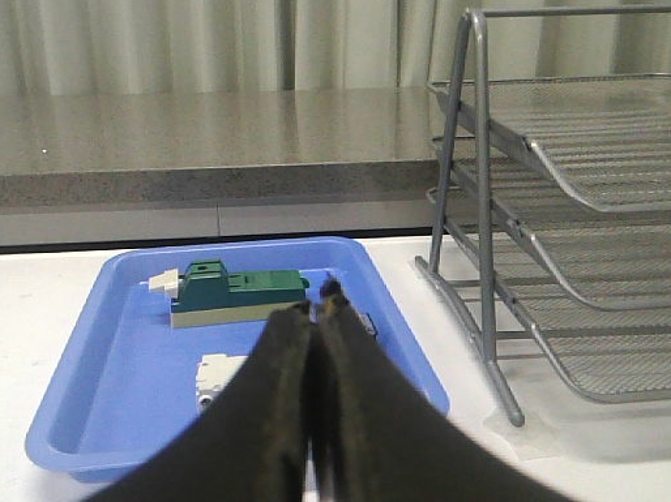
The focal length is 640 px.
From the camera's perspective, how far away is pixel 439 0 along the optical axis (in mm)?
1241

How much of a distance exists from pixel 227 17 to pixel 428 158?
0.676 metres

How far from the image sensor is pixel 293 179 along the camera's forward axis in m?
0.745

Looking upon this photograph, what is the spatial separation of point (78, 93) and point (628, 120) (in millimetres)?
1032

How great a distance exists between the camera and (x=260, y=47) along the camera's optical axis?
4.081ft

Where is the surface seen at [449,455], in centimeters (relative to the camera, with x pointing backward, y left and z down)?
(-7.3, -1.2, 2.2)

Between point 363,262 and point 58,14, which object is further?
point 58,14

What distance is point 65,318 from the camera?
1.965 ft

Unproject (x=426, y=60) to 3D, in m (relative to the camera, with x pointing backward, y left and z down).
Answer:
(-1.285, -0.185, -0.387)

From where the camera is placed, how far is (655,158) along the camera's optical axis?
1.672ft

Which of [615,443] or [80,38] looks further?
[80,38]

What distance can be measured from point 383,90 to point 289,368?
1.216m

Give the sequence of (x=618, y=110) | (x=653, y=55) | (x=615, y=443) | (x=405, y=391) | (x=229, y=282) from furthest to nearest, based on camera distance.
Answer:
(x=653, y=55)
(x=618, y=110)
(x=229, y=282)
(x=615, y=443)
(x=405, y=391)

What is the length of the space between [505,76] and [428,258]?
0.762 meters

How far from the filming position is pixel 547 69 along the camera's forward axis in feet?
4.447

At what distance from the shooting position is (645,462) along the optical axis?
42.4 cm

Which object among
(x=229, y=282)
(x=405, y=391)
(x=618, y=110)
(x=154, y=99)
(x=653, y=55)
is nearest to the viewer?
(x=405, y=391)

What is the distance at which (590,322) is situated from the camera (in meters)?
0.551

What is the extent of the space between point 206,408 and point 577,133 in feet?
1.854

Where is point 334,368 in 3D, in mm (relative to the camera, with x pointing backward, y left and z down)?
(-95, 0, 17)

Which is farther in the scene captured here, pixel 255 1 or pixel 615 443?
pixel 255 1

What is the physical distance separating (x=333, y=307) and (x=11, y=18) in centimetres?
134.8

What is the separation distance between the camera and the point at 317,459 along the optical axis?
0.346 ft
